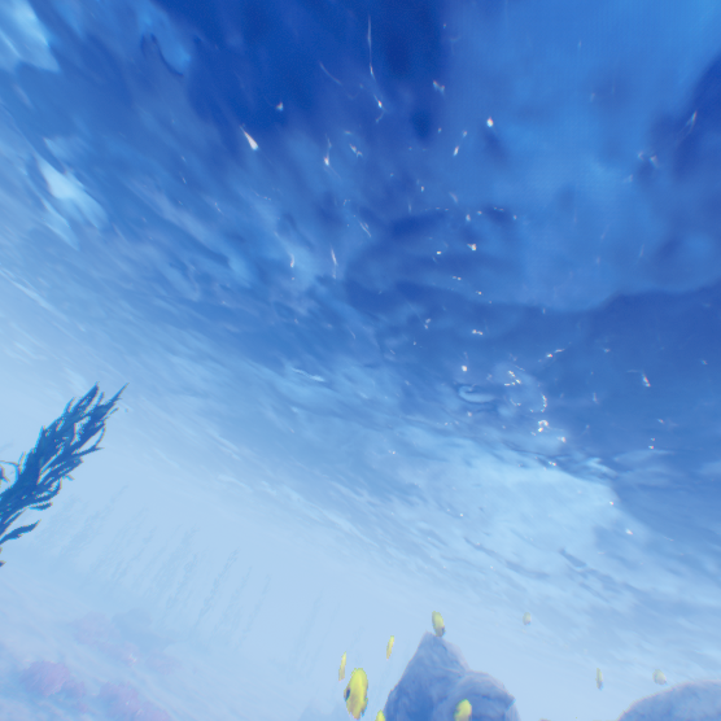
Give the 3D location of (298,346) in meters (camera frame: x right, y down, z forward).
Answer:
(-2.08, -0.44, 14.15)

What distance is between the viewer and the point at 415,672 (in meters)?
10.3

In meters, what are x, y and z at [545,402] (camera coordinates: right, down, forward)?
(4.91, 1.13, 10.88)

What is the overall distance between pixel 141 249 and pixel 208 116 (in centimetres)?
657

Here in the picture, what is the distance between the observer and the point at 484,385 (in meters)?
11.4

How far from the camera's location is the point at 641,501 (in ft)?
41.2

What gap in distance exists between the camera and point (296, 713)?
97.5 feet

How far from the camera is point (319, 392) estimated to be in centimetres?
1622

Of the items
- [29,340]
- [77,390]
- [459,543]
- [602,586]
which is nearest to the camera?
[602,586]

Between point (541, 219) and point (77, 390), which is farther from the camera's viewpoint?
point (77, 390)

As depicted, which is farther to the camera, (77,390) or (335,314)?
(77,390)

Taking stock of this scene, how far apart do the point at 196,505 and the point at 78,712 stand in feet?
205

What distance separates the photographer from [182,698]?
69.4 ft

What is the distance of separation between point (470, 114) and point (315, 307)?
671cm

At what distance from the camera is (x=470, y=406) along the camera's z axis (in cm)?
1254

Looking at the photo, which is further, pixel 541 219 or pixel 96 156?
pixel 96 156

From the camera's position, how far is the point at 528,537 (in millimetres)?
18899

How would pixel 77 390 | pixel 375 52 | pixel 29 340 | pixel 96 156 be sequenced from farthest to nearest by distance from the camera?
pixel 77 390 > pixel 29 340 > pixel 96 156 > pixel 375 52

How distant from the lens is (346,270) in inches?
402

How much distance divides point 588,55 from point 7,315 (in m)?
33.1

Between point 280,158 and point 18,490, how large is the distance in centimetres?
755

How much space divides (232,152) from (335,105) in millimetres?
2845

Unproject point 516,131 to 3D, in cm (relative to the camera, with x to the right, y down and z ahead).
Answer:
(236, -343, 628)
